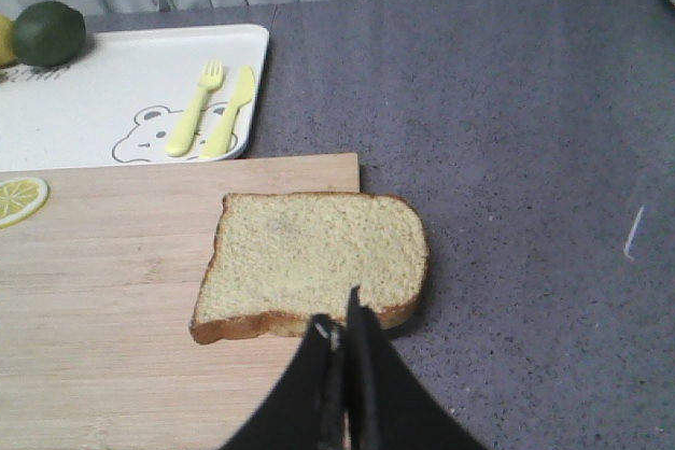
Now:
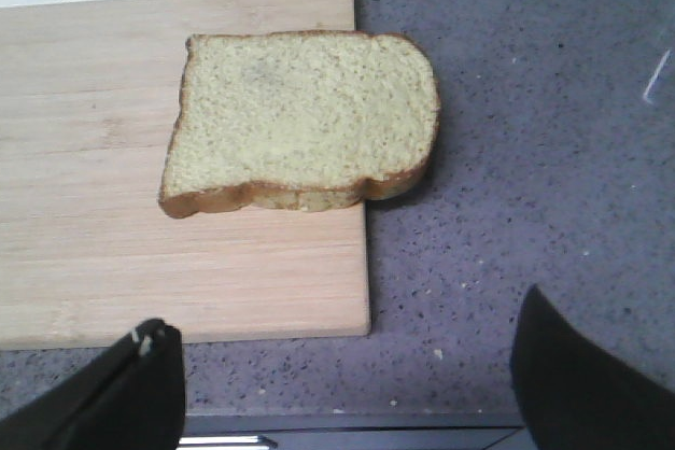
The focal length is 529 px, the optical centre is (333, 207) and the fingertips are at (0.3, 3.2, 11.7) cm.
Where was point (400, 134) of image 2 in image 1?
[395, 274]
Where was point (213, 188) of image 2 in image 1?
[237, 317]
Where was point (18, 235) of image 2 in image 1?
[63, 357]
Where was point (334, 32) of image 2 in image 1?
[342, 193]
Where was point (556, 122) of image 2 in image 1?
[528, 269]
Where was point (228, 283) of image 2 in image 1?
[244, 403]
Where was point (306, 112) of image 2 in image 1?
[317, 255]
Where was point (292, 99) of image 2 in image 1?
[306, 245]
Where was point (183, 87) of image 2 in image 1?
[217, 234]
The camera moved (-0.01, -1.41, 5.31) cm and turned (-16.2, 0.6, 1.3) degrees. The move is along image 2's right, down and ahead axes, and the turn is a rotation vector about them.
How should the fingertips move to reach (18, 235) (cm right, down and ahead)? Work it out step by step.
In image 1: (63, 357)
Lens distortion: small
Corrected for the turn = (63, 357) rotated by (16.2, -0.6, -1.3) degrees = (69, 210)
Shift in x = 69 - 18 = 51 px
Pixels from centre = 69 - 333 = -264 px
Depth = (focal length · move right - pixels from centre · move ahead) / shift = (529 · (-0.01) - (-264) · 5.31) / 51 = (-5.29 - (-1401.84)) / 51 = 1396.55 / 51 = 27.4 cm
Right of the camera ≈ -16.2 cm
Down from the camera ≈ 1.4 cm
Offset = (right, down, depth) - fingertips = (-16.2, 1.4, 27.4) - (0.3, 3.2, 11.7) = (-16.5, -1.8, 15.7) cm
If I closed now, would that point be between the fingertips? no
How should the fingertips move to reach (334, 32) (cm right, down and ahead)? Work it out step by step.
In image 1: (342, 193)
Lens distortion: small
Corrected for the turn = (342, 193) rotated by (16.2, -0.6, -1.3) degrees = (335, 38)
Shift in y = 38 - 32 = 6 px, too small to triangulate
Depth by eye ≈ 30.8 cm
Right of the camera = (x - centre x) · depth / focal length = (334 - 333) · 30.8 / 529 = 0.1 cm
Down from the camera = (y - centre y) · depth / focal length = (32 - 207) · 30.8 / 529 = -10.2 cm
Offset = (right, down, depth) - fingertips = (0.1, -10.2, 30.8) - (0.3, 3.2, 11.7) = (-0.2, -13.4, 19.1) cm
If I closed now, would that point be between the fingertips? no
